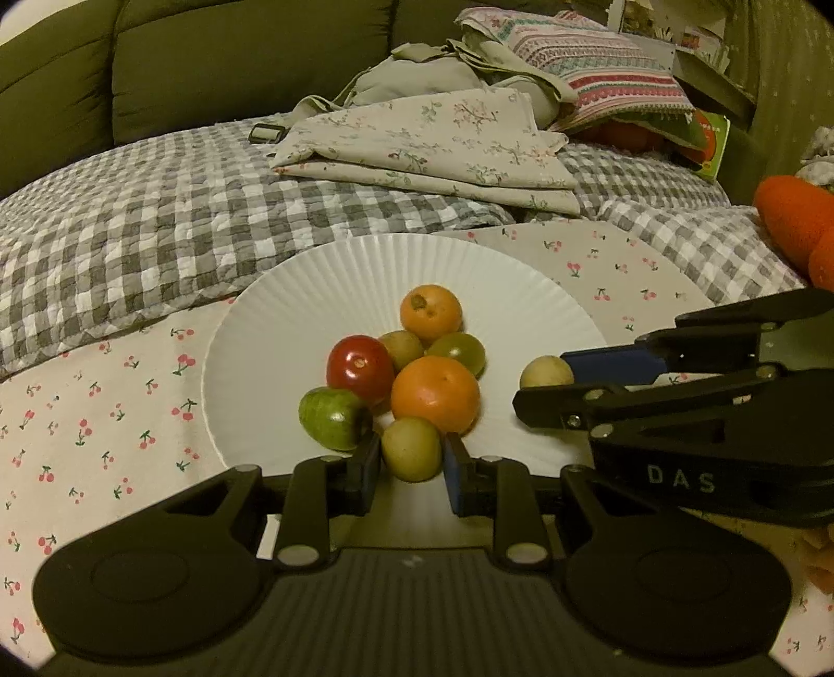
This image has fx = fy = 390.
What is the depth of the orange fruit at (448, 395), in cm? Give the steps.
Actual size ≈ 4.1 cm
Edges: (395, 379), (479, 405)
Size in the image = √((479 − 395)² + (405 − 379)²) = 88 px
Distance = focal length × actual size / size in the image = 390 × 4.1 / 88 = 18.2 cm
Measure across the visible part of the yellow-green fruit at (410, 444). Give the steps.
Actual size ≈ 2.8 cm
Edges: (408, 417), (415, 482)
Size in the image = √((415 − 408)² + (482 − 417)²) = 65 px
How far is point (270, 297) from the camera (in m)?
0.221
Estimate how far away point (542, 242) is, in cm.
31.8
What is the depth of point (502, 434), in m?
0.188
